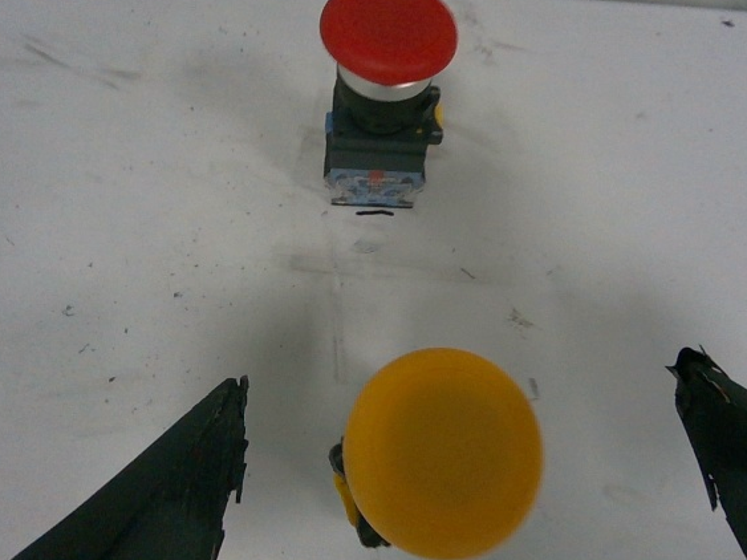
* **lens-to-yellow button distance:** 9.7 cm
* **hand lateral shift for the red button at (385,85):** 1.2 cm to the left
